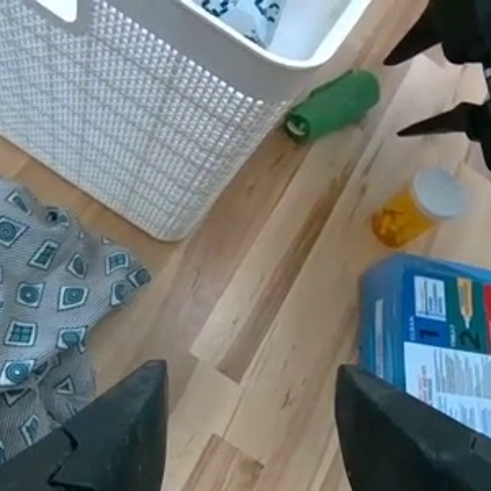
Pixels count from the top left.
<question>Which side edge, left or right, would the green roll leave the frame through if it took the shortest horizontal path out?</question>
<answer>right</answer>
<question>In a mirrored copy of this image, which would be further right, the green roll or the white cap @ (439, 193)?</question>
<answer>the green roll</answer>
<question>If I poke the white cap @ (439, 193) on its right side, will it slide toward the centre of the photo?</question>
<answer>yes</answer>
